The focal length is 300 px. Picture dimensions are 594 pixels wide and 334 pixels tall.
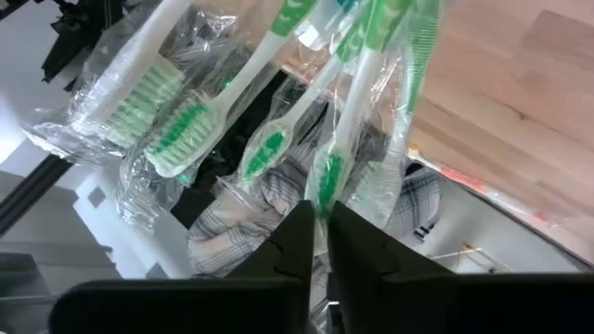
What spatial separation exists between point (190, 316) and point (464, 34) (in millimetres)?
245

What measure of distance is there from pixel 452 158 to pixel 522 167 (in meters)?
0.09

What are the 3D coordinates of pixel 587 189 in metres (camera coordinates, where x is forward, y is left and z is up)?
(0.249, -0.244, -0.021)

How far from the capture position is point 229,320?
34 mm

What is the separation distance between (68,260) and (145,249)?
32.31 inches

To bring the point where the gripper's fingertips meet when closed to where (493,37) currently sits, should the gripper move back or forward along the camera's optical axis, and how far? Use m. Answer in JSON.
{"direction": "forward", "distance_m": 0.088}

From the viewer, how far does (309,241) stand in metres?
0.07

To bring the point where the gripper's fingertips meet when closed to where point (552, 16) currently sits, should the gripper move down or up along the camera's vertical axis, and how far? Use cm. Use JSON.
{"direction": "up", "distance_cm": 9.9}

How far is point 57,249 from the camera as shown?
3.03 metres

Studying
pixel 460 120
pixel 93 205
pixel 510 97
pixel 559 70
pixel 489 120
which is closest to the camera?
pixel 559 70

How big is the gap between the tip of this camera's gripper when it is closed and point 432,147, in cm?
31.5

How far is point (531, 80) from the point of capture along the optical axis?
0.20m

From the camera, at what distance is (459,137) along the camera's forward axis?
31.9 centimetres

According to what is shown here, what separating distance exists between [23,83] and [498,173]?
161.12 inches

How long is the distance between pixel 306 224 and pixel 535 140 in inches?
10.03

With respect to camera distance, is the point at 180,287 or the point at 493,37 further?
the point at 493,37

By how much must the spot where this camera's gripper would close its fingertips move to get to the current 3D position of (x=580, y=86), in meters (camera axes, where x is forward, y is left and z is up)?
(0.074, -0.164, 0.066)

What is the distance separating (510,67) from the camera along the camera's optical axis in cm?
20.6

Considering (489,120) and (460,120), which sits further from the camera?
(460,120)

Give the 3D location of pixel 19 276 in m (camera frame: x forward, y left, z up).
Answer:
(2.070, 1.916, -0.775)

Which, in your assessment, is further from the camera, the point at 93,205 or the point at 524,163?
the point at 93,205

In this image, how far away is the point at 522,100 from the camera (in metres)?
0.22

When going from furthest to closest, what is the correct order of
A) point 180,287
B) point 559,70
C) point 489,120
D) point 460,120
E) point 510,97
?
point 460,120, point 489,120, point 510,97, point 559,70, point 180,287

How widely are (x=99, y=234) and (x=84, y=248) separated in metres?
0.32

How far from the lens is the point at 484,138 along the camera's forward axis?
0.29m

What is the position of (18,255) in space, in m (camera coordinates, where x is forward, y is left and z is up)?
(2.197, 2.042, -0.673)

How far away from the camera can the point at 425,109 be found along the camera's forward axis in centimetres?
32.1
